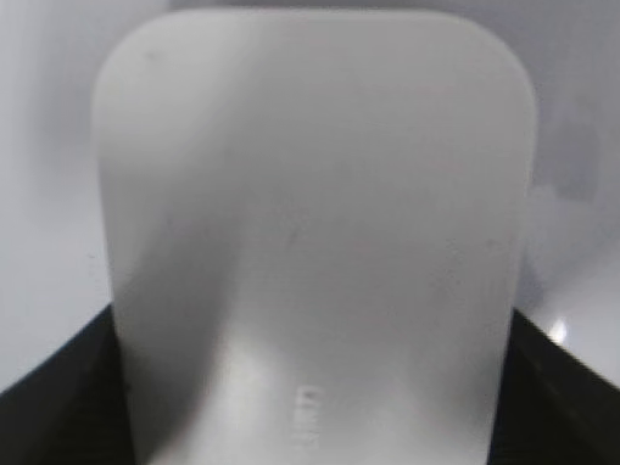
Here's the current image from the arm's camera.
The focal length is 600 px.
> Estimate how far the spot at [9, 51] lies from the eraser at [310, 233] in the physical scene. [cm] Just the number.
7
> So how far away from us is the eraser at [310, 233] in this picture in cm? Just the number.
9
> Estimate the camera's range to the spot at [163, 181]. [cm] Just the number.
9
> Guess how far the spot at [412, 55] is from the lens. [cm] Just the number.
8
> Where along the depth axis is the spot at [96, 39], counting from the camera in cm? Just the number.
11
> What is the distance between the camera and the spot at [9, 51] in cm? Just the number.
11
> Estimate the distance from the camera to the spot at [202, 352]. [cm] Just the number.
10
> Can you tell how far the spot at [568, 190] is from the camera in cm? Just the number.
11
